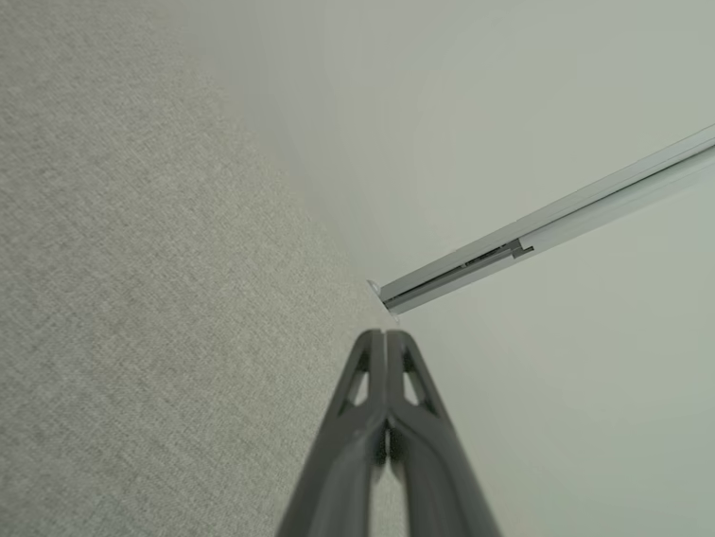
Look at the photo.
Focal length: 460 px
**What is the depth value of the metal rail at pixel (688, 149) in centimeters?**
65.9 centimetres

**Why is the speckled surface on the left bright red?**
It isn't red; the speckled surface is grey-beige.

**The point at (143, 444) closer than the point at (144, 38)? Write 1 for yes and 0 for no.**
1

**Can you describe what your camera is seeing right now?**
My dark gripper fingers point up from the bottom of the view toward a speckled grey-beige surface on the left and plain pale surfaces on the right, with a grey rail running diagonally between the pale areas.

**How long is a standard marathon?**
About 42.2 kilometres

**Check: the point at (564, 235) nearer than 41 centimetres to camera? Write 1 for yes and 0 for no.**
0

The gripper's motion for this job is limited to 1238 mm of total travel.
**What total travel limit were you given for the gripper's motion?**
1238 mm

